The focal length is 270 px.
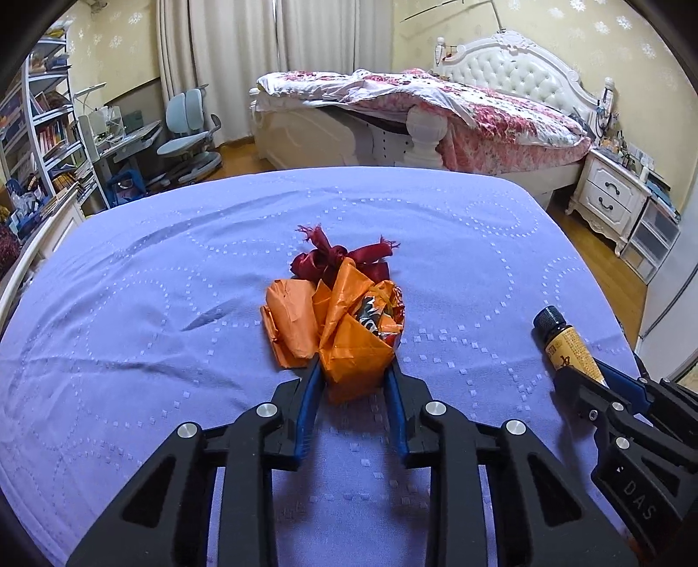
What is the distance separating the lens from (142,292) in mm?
173

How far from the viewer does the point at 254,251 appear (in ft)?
0.656

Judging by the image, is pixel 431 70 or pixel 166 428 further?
pixel 431 70

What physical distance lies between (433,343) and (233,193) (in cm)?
26.6

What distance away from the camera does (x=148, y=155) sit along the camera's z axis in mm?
1688

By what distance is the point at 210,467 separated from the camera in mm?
61

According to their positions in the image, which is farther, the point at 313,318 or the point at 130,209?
the point at 130,209

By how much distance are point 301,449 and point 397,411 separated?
32 millimetres

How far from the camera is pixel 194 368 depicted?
13.2 centimetres

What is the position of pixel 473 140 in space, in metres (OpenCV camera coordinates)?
(0.331, -0.411, 0.577)

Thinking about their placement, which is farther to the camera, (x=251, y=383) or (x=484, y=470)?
(x=251, y=383)

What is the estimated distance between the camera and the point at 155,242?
219 mm

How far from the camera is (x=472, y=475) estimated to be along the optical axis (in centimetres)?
4.9

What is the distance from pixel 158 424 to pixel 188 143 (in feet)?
7.100

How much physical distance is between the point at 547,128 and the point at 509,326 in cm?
119.9

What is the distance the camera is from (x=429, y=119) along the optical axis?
1.492 ft

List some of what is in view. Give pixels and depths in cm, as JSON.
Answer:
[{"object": "purple bed", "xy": [131, 305], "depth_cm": 16.3}, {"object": "orange wrapper", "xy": [349, 332], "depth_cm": 10.6}, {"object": "red scrap", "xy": [336, 257], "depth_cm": 14.8}]

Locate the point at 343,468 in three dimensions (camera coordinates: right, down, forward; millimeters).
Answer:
(-3, 77, 100)
